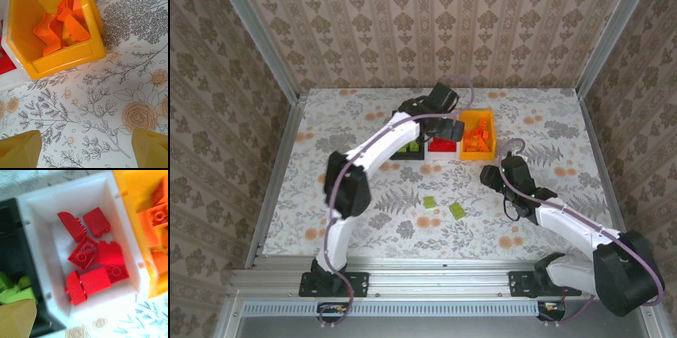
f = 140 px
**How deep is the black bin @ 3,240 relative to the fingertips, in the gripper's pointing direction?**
14.3cm

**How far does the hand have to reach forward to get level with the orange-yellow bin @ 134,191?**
16.6cm

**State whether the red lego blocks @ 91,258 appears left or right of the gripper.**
Left

